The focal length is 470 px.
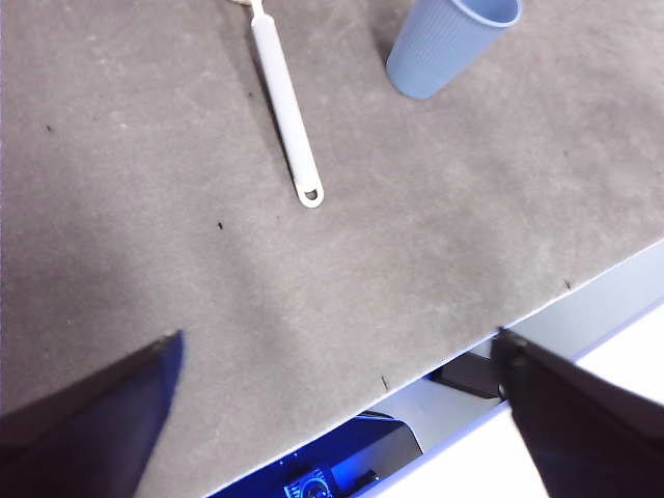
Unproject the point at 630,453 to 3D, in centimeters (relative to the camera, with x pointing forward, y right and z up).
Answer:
(8.2, 5.0, -3.5)

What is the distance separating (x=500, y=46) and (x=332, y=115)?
0.27 m

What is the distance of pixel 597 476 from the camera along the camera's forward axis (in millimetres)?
91

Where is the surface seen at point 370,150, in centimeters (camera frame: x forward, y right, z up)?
(41.0, 2.7, 8.6)

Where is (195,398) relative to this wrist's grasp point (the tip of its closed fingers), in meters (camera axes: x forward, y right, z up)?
(0.156, -0.086, -0.059)

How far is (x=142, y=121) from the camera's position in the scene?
335 millimetres

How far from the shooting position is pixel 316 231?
356mm

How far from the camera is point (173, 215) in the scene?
0.32m

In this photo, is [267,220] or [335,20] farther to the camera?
[335,20]

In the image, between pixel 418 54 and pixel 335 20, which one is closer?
pixel 418 54

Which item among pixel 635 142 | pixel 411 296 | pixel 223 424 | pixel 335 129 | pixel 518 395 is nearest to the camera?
pixel 518 395

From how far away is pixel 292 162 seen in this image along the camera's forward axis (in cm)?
35.9

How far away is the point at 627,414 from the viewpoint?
8.5 centimetres

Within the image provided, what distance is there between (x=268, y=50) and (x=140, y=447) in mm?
338

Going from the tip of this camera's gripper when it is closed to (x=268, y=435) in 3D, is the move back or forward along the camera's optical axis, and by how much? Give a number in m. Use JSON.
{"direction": "forward", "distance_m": 0.164}

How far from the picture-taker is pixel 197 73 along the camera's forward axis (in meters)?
0.37

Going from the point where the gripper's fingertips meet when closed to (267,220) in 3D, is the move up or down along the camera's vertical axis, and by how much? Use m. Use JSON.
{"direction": "up", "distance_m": 0.051}

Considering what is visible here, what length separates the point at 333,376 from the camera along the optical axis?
31.8cm

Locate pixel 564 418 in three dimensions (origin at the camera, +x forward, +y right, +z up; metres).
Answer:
(0.100, 0.048, -0.036)

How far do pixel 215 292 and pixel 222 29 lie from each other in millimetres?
232

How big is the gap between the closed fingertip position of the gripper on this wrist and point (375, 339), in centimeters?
22.2

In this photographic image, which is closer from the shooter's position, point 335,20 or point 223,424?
point 223,424

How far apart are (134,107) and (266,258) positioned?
14.3 centimetres

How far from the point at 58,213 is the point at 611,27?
0.75 meters

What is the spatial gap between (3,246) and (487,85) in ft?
1.52

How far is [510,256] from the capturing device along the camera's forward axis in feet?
1.40

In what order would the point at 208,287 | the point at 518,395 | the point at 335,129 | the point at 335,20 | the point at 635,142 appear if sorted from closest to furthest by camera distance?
the point at 518,395 → the point at 208,287 → the point at 335,129 → the point at 335,20 → the point at 635,142
